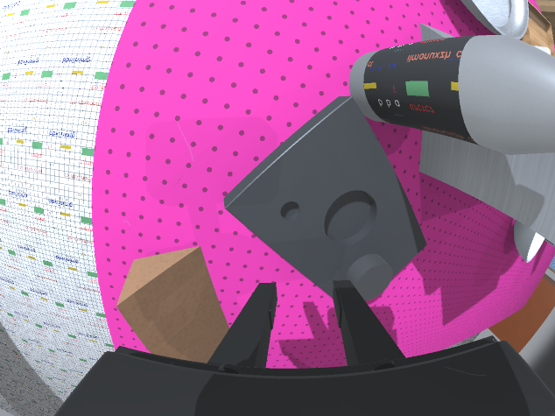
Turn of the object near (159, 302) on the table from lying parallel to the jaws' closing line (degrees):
89
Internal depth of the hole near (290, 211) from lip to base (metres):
0.004
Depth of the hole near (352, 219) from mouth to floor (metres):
0.007
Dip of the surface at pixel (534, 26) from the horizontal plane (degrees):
1
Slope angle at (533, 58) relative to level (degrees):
69
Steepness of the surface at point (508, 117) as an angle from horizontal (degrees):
70
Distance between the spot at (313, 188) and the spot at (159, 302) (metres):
0.103
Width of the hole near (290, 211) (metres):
0.011
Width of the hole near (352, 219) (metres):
0.036
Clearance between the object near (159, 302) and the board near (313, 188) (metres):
0.031
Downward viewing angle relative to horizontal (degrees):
63
